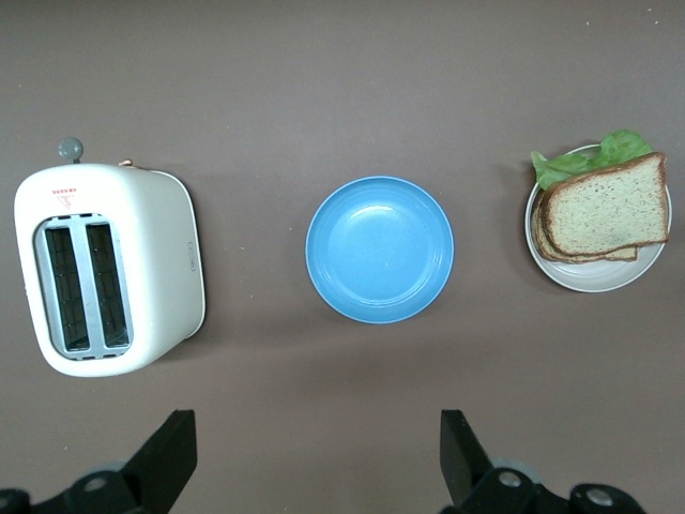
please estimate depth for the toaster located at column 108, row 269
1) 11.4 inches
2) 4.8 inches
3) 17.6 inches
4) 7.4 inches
3
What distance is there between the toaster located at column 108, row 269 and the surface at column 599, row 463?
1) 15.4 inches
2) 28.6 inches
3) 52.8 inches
2
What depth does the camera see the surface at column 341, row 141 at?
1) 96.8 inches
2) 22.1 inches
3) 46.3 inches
2
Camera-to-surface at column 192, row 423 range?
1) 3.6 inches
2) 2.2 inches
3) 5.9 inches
3
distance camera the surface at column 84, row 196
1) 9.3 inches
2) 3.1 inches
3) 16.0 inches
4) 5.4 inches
3
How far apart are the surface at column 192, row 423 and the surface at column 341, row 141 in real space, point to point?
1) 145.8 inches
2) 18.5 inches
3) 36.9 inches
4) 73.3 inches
2
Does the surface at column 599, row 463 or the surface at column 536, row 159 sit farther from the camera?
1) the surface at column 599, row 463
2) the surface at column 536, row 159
1
